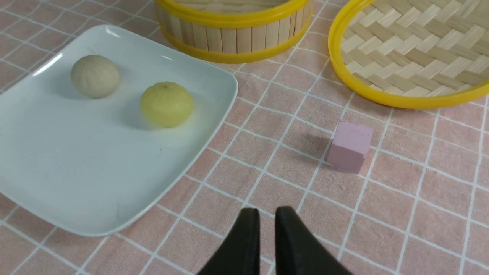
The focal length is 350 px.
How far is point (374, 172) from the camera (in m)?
0.353
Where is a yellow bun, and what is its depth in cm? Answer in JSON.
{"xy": [167, 101], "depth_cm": 35.5}
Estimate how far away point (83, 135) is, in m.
0.382
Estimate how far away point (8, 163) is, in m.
0.361
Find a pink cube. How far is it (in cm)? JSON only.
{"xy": [352, 138], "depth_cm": 33.6}
